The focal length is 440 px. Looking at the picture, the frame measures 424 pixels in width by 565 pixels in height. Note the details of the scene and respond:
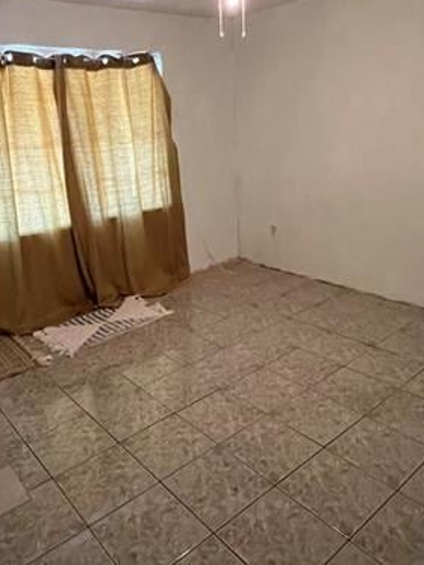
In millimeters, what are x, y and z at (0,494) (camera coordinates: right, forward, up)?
(-842, 1789, -812)

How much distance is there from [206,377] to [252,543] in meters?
0.98

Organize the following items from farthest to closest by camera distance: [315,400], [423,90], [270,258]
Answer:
[270,258]
[423,90]
[315,400]

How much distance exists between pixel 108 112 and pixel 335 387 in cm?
234

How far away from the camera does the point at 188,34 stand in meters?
3.38

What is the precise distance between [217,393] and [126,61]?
7.95 feet

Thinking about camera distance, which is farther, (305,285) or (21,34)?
(305,285)

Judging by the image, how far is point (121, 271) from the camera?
135 inches

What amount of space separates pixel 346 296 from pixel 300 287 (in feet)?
1.21

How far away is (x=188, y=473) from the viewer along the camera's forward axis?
6.15 feet

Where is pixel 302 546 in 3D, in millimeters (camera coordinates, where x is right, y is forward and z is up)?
(285, 1596, -842)

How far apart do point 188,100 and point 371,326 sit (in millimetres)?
2267

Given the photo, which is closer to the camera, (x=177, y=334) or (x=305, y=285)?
(x=177, y=334)

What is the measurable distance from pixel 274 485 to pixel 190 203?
2530 mm

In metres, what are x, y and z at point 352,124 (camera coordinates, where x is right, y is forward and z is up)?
(1.02, 3.18, 1.19)

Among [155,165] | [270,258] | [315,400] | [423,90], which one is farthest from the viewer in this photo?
[270,258]

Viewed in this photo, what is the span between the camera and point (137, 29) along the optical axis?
307 cm

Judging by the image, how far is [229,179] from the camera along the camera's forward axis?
4.07 meters

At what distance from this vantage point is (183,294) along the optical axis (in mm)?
3594

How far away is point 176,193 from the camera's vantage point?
3.59m

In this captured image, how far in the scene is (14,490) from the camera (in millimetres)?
1808

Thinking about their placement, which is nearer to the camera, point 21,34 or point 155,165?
point 21,34

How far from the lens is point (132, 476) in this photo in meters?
1.86
